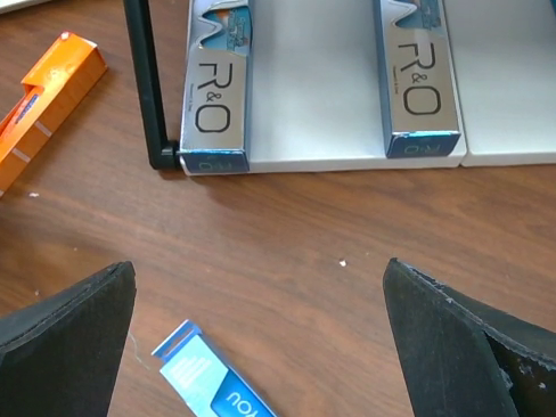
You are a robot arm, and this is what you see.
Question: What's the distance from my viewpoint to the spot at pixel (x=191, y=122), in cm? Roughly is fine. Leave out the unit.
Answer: 33

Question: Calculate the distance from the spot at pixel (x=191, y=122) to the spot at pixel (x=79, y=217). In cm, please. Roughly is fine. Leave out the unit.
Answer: 14

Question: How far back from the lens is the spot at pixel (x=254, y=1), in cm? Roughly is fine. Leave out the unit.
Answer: 40

